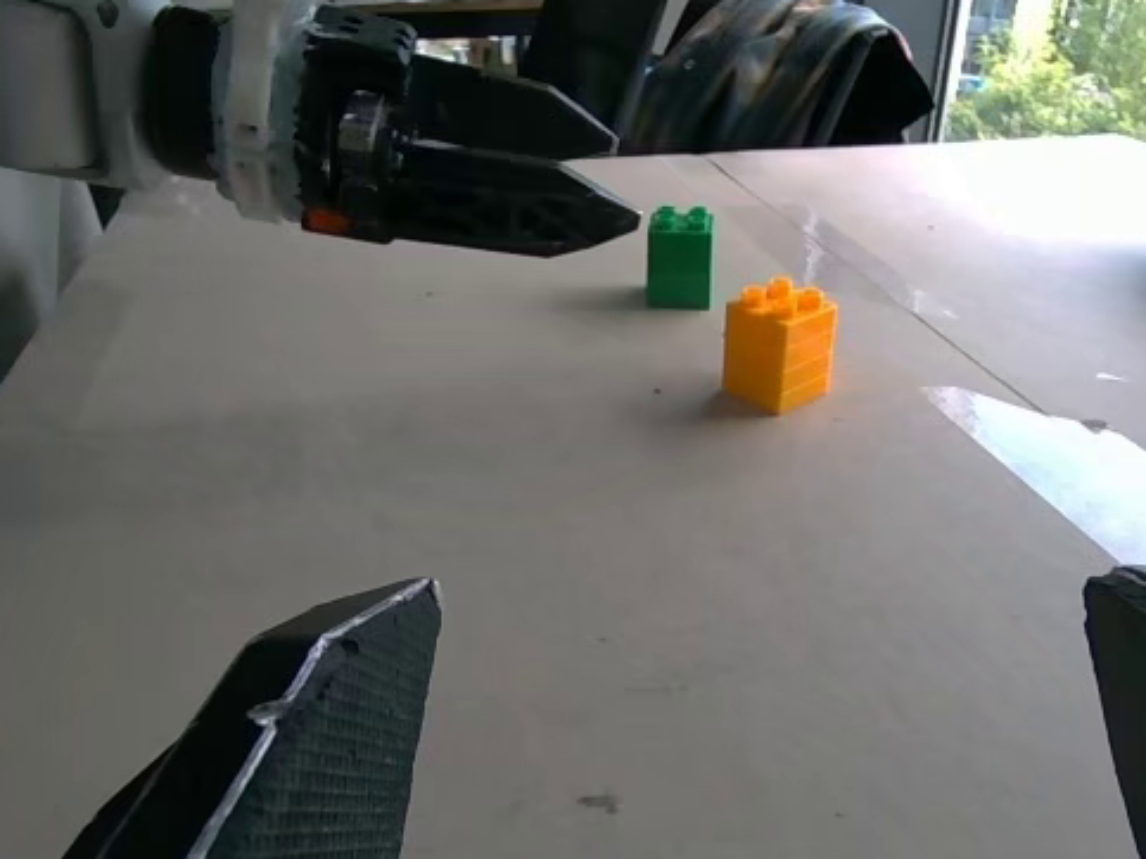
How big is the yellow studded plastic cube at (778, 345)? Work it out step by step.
True size: about 5.3 cm
Edges: (774, 411), (784, 279)
Size in the image = sqrt((784 - 774)^2 + (411 - 279)^2) = 132 px
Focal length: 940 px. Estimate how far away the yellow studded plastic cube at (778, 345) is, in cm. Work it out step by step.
Distance = focal length * true size / size in the image = 940 * 5.3 / 132 = 37.7 cm
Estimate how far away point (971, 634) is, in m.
0.26
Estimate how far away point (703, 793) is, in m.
0.21
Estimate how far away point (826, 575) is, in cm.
27.6
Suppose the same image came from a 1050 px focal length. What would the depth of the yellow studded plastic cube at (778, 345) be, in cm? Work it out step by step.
Distance = focal length * true size / size in the image = 1050 * 5.3 / 132 = 42.2 cm
